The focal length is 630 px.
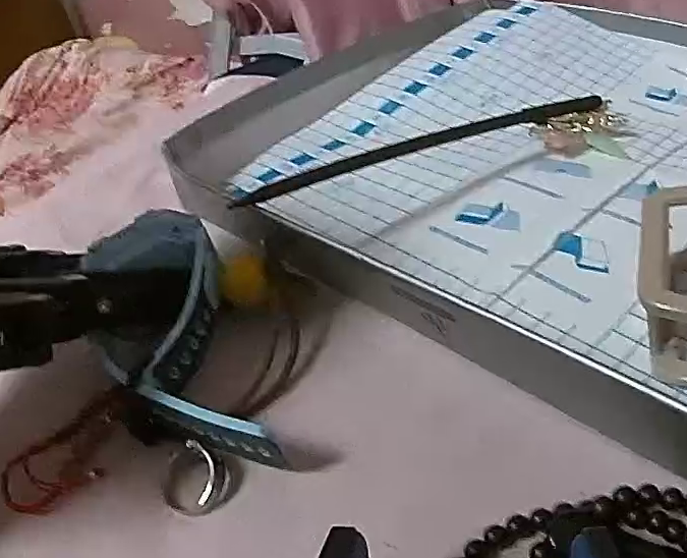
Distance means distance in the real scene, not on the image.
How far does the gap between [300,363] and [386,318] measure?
3.1 centimetres

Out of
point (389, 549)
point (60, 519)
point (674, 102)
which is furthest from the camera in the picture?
point (674, 102)

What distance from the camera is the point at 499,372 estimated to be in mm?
167

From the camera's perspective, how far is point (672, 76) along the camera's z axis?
29.6 cm

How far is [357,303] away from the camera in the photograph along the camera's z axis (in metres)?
0.213

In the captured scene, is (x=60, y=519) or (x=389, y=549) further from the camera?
(x=60, y=519)

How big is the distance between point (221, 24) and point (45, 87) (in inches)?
37.44

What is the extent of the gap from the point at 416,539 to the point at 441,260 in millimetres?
105

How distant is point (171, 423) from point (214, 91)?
0.321 metres

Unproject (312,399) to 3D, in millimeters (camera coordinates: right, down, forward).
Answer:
(-9, 36, 186)

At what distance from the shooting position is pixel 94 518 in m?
0.171

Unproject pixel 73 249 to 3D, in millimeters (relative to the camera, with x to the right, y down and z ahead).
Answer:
(-144, -20, 312)

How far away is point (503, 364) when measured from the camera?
0.161 m

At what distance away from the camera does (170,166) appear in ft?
0.900

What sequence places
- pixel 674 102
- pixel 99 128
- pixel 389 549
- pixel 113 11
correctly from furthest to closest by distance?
1. pixel 113 11
2. pixel 99 128
3. pixel 674 102
4. pixel 389 549

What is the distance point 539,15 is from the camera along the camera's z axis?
0.344 m

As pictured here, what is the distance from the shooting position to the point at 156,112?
133.7 centimetres

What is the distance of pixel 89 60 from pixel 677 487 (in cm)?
203.4

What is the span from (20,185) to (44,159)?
0.370 ft

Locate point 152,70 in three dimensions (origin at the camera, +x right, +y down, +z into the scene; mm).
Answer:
(-521, -560, 1556)

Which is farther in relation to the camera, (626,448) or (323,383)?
(323,383)

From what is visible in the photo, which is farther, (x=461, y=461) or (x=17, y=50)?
(x=17, y=50)

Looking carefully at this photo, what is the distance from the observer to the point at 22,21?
2090mm
